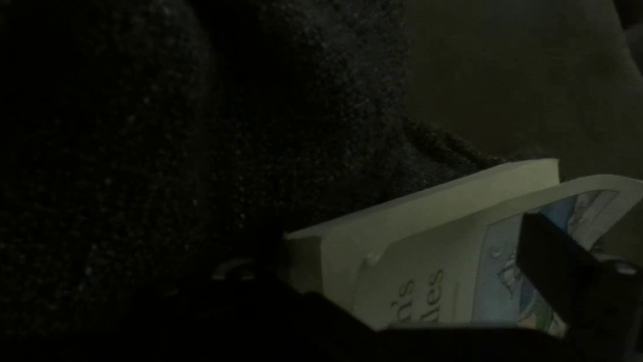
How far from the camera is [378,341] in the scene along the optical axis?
0.083 m

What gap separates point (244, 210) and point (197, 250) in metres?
0.026

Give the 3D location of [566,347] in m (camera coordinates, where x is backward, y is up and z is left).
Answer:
(-0.078, -0.030, -0.045)

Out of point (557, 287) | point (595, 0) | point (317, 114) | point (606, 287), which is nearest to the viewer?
point (606, 287)

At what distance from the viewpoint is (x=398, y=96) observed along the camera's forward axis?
197 millimetres

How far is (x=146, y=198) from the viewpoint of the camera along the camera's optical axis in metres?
0.115

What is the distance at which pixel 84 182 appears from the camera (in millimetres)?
107

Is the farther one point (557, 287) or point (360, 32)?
point (360, 32)

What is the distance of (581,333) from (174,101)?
0.106 metres

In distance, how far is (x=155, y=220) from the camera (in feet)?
0.387

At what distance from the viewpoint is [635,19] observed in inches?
20.42

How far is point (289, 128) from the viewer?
163 millimetres

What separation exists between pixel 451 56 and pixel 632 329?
0.306 meters

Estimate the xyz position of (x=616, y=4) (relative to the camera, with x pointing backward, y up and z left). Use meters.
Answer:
(-0.523, 0.217, -0.363)

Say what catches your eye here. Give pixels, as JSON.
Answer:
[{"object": "book", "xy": [351, 257]}]

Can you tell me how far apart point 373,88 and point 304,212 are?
2.27 inches

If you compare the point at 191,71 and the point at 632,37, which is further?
the point at 632,37

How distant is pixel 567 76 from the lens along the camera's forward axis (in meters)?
0.406
